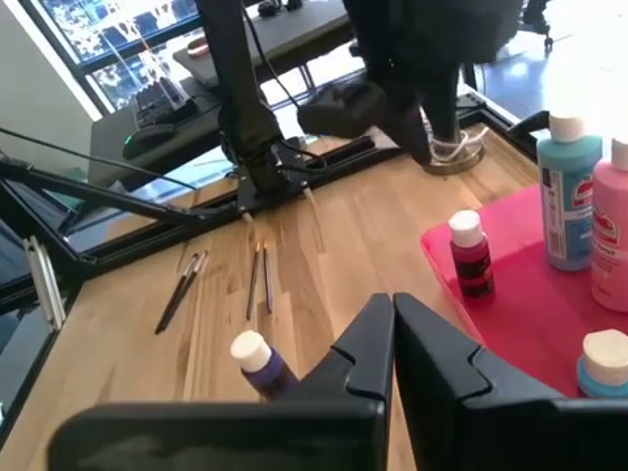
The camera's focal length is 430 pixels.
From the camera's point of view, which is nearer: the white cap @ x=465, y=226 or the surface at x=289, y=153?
white cap @ x=465, y=226
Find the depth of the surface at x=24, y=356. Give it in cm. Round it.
66
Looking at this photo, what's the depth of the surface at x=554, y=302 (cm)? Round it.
37
